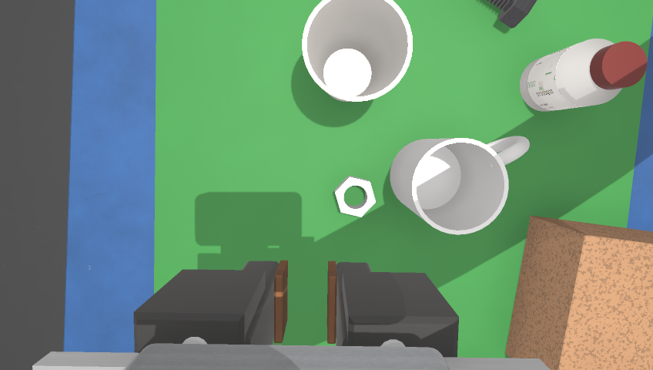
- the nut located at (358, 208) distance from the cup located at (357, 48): 0.14m
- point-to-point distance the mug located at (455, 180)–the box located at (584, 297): 0.13m
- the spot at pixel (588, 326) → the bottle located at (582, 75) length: 0.18m
